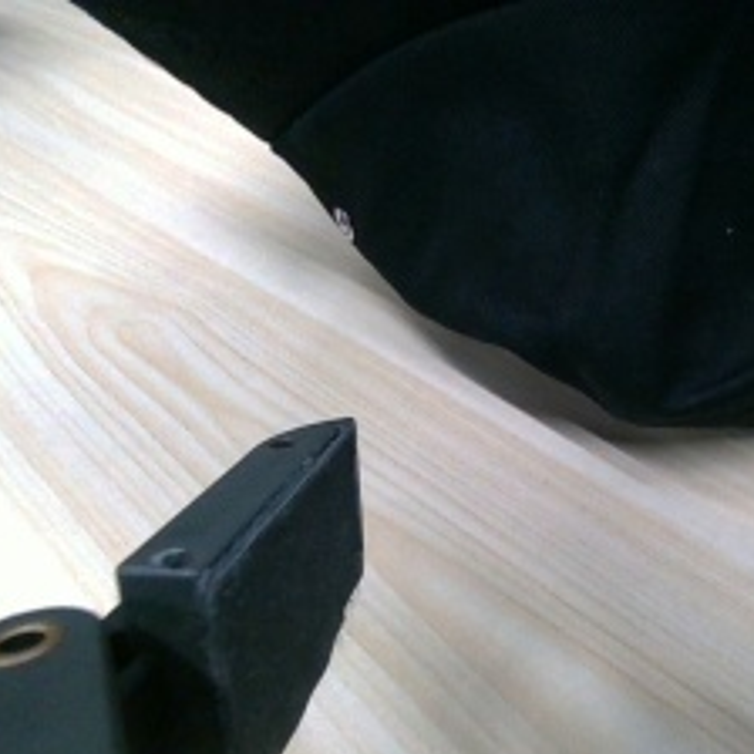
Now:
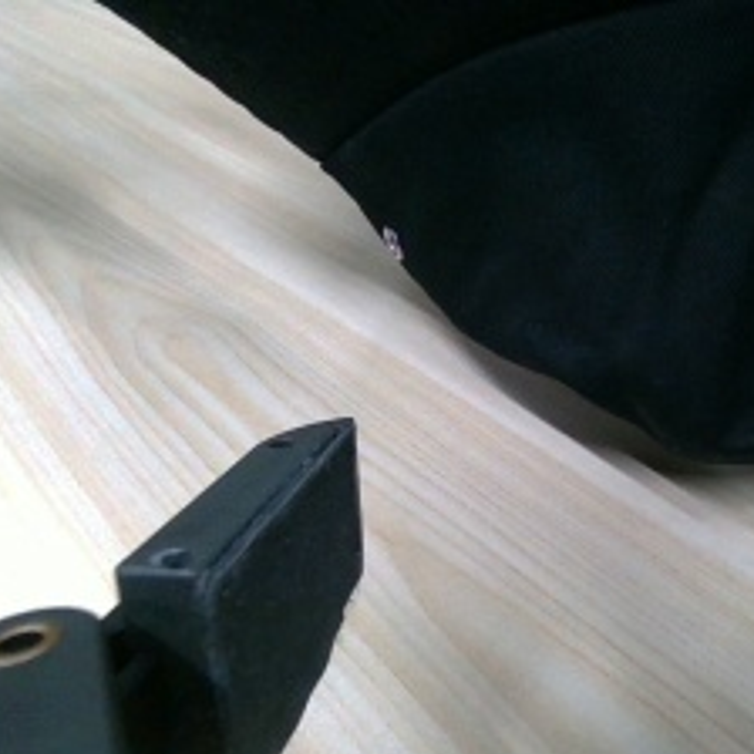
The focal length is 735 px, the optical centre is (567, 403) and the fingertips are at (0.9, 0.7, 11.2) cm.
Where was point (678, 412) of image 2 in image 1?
[620, 376]
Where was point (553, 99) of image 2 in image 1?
[490, 76]
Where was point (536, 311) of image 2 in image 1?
[483, 282]
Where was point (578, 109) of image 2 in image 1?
[515, 85]
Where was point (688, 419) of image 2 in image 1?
[629, 382]
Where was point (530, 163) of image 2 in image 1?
[470, 138]
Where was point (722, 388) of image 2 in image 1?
[660, 352]
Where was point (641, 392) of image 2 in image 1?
[584, 358]
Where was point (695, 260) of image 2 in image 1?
[630, 229]
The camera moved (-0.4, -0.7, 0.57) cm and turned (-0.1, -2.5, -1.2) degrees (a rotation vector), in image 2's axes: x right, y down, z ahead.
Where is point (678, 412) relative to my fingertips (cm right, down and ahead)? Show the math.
Match in image 1: (620, 376)
Lens distortion: small
Corrected for the turn = (620, 376) rotated by (0.1, 2.5, 1.2) degrees = (653, 376)
Shift in y = 376 - 412 = -36 px
Pixels from centre = 376 - 403 = -27 px
Depth = (focal length × move down - pixels from centre × move ahead) / shift = (735 × (-0.7) - (-27) × 0.57) / (-36) = (-514.5 - (-15.39)) / (-36) = -499.11 / (-36) = 13.9 cm
Right of the camera = (x - centre x) × depth / focal length = (678 - 567) × 13.9 / 735 = 2.1 cm
Down from the camera = (y - centre y) × depth / focal length = (412 - 403) × 13.9 / 735 = 0.2 cm
Offset = (right, down, depth) - fingertips = (2.1, 0.2, 13.9) - (0.9, 0.7, 11.2) = (1.2, -0.5, 2.7) cm
Is that point where the fingertips would close? no
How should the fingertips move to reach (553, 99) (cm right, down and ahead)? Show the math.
Match in image 1: (490, 76)
Lens distortion: small
Corrected for the turn = (490, 76) rotated by (0.1, 2.5, 1.2) degrees = (529, 74)
Shift in y = 74 - 99 = -25 px
Pixels from centre = 74 - 403 = -329 px
Depth = (focal length × move down - pixels from centre × move ahead) / shift = (735 × (-0.7) - (-329) × 0.57) / (-25) = (-514.5 - (-187.53)) / (-25) = -326.97 / (-25) = 13.1 cm
Right of the camera = (x - centre x) × depth / focal length = (553 - 567) × 13.1 / 735 = -0.2 cm
Down from the camera = (y - centre y) × depth / focal length = (99 - 403) × 13.1 / 735 = -5.4 cm
Offset = (right, down, depth) - fingertips = (-0.2, -5.4, 13.1) - (0.9, 0.7, 11.2) = (-1.1, -6.1, 1.9) cm
Is that point where the fingertips would close? no
